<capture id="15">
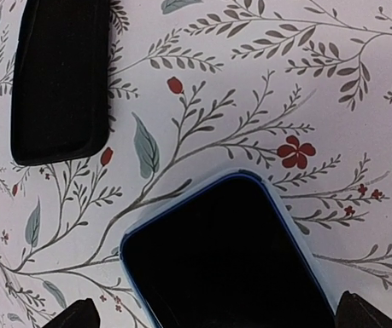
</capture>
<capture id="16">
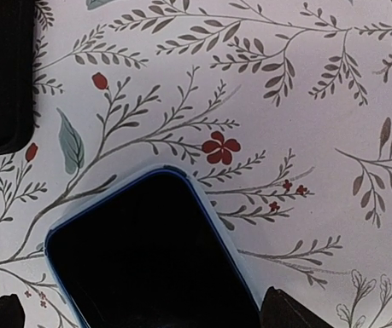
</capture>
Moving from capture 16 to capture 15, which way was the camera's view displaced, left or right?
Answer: Left
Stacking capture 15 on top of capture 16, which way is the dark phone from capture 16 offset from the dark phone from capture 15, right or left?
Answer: Left
